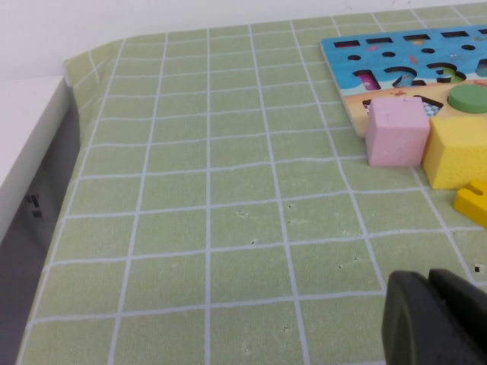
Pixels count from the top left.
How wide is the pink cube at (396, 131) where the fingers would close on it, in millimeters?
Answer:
44 mm
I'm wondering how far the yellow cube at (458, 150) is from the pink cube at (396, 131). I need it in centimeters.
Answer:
4 cm
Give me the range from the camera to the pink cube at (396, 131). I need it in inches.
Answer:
13 in
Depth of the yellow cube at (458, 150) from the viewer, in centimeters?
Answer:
30 cm
